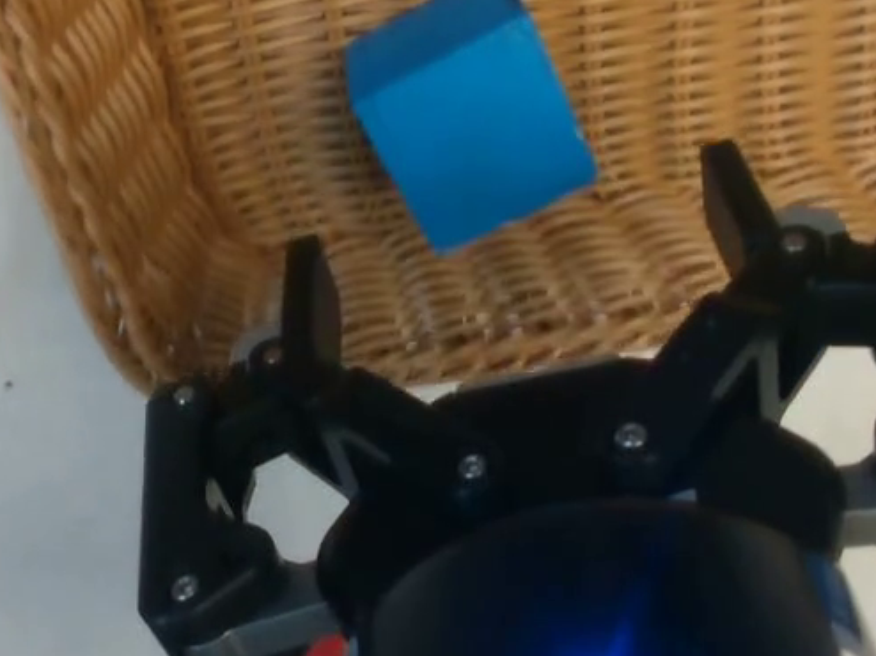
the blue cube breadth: 0.05 m.
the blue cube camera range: 0.27 m.
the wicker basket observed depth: 0.27 m.
